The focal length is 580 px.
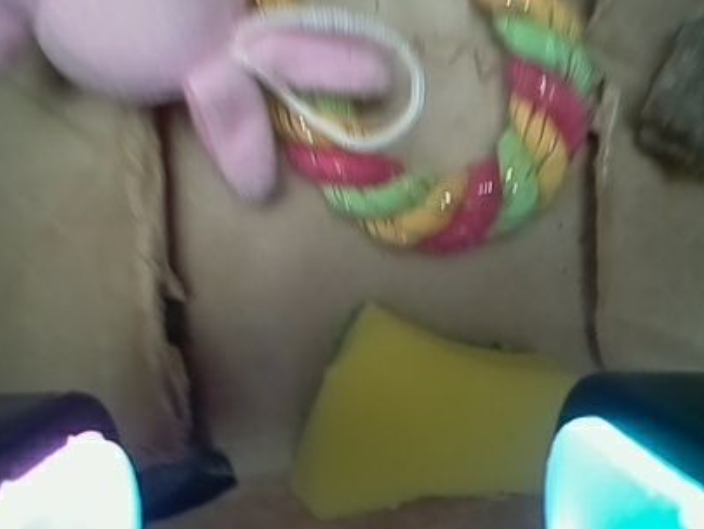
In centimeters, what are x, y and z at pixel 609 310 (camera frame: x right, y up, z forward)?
(6.5, -1.2, 14.8)

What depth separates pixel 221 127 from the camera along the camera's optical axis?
4.11 inches

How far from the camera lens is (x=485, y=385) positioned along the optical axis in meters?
0.125

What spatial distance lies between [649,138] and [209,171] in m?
0.103

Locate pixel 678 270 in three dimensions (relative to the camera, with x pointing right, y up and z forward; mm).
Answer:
(83, -2, 146)

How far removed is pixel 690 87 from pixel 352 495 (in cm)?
11.2

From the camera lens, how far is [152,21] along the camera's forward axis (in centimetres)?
9.1

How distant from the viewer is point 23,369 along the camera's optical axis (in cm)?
13.6

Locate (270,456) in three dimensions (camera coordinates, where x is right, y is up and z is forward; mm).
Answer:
(-20, -48, 145)

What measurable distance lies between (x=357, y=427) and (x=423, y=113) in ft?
0.244

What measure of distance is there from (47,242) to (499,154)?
0.359 ft

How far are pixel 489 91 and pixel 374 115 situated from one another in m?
0.032

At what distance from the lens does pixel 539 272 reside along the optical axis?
0.486 ft

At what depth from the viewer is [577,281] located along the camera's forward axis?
15.0 cm

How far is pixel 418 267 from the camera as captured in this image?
0.145 m

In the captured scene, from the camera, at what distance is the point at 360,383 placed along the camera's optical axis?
0.125 meters

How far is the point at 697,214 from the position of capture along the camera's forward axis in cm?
14.2

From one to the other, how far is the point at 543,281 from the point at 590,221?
19mm
